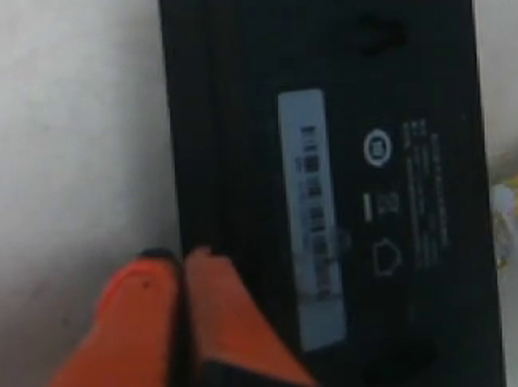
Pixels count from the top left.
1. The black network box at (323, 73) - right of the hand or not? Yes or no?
yes
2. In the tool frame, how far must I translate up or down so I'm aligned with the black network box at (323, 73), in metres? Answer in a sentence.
You'd move 0.032 m up.
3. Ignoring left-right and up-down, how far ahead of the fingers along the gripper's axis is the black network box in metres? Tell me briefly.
Still 0.017 m.
